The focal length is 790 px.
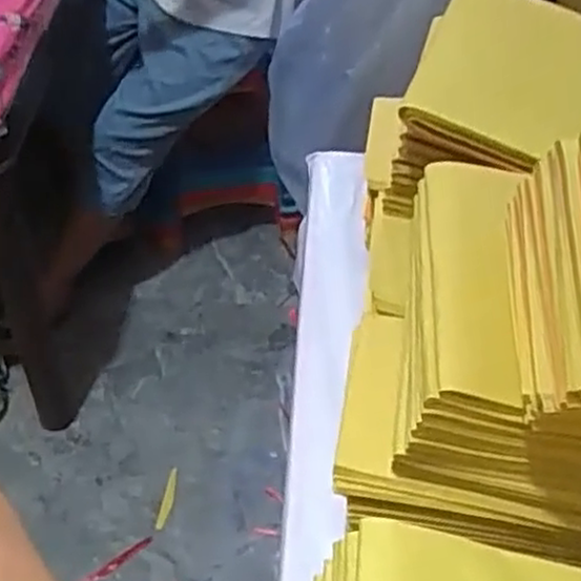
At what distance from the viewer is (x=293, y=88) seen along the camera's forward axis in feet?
4.482

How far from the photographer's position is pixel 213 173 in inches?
74.18

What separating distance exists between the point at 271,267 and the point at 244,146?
327 millimetres

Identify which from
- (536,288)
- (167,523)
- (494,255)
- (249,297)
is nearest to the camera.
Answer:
(536,288)

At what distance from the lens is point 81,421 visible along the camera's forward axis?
5.260 feet

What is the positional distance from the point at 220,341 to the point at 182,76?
589mm

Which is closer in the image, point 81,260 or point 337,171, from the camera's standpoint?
point 337,171

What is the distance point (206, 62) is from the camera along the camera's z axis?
1501 mm

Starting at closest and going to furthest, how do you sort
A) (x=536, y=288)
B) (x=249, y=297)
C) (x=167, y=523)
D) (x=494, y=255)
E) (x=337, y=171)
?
(x=536, y=288)
(x=494, y=255)
(x=337, y=171)
(x=167, y=523)
(x=249, y=297)

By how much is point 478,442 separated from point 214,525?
113.0 cm

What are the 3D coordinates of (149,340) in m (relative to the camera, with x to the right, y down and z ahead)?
(-0.324, 0.116, 1.766)

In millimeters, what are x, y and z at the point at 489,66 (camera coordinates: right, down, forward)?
(150, -172, 626)

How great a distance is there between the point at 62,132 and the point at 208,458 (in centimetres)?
71.3

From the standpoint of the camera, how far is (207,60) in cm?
149.4

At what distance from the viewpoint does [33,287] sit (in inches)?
62.87

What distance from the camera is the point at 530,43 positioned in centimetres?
61.0

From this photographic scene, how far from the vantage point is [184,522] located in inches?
57.68

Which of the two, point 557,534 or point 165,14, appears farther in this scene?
point 165,14

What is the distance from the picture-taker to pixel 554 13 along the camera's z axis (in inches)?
23.17

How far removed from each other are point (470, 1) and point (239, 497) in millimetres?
1115

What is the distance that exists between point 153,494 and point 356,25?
3.030 ft

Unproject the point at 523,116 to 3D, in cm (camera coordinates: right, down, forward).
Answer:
(18.3, -13.8, 65.0)
